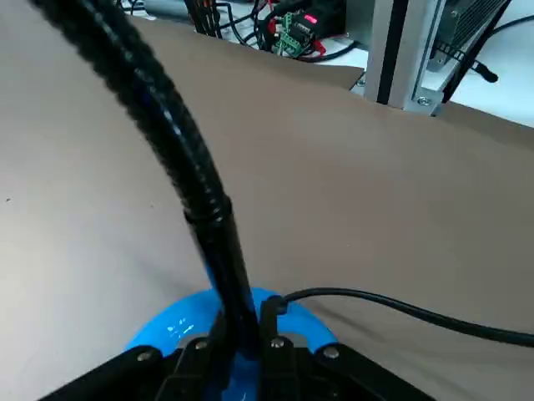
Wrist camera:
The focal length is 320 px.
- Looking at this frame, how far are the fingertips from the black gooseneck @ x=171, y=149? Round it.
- approx 11 cm
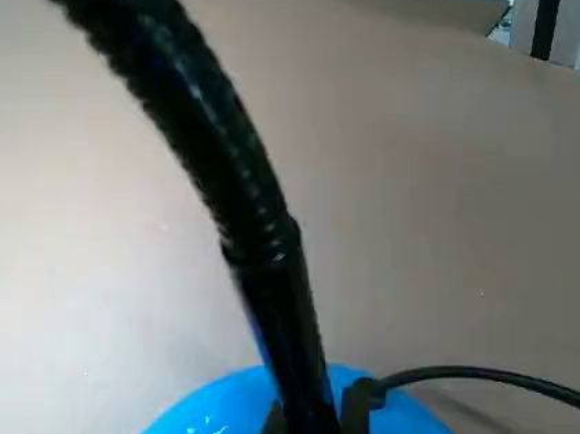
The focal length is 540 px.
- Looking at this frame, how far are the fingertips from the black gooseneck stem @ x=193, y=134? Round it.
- approx 11 cm
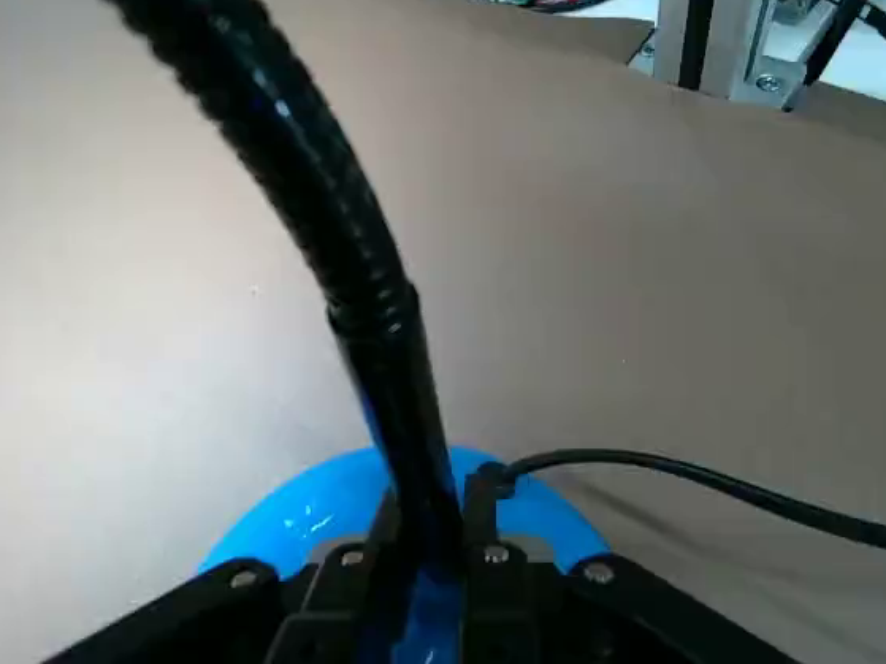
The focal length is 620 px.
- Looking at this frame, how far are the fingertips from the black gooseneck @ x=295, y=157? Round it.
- approx 12 cm
